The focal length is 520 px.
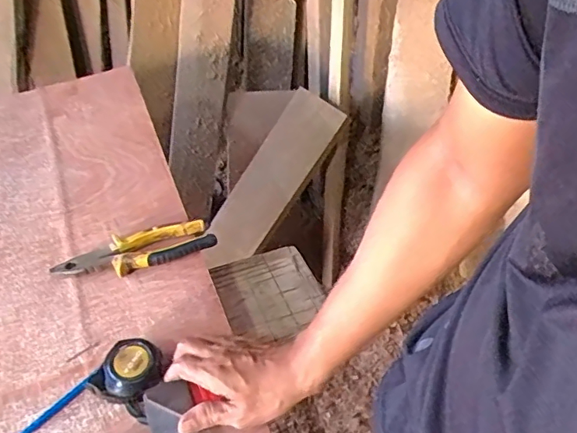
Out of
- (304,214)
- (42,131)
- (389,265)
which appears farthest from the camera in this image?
(304,214)

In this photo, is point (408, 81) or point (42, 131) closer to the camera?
point (42, 131)

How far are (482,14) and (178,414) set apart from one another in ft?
1.438

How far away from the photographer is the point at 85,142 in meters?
0.860

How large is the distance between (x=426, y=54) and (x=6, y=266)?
965 millimetres

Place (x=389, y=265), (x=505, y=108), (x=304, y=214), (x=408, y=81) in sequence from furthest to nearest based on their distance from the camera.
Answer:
1. (x=304, y=214)
2. (x=408, y=81)
3. (x=389, y=265)
4. (x=505, y=108)

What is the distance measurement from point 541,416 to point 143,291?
50.2 centimetres

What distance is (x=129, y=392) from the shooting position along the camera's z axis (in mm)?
521

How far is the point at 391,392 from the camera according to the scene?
44.7 cm

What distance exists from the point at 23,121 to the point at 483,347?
0.878 metres

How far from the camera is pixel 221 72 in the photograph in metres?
1.287

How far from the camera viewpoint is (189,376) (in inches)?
19.90

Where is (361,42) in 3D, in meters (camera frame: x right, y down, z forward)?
(0.175, -0.416, 1.232)

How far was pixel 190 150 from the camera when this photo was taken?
1355 millimetres

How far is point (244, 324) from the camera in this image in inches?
25.76

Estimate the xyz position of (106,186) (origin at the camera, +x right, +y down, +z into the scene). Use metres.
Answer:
(-0.278, -0.046, 0.785)

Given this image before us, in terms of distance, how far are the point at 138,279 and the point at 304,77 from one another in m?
0.818

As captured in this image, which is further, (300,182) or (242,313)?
(300,182)

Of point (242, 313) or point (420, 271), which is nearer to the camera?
point (420, 271)

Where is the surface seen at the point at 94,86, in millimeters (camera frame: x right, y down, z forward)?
(-354, -238, 941)

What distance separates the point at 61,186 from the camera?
30.87 inches

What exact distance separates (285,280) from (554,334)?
0.478 metres

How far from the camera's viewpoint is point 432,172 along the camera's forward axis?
0.397 meters
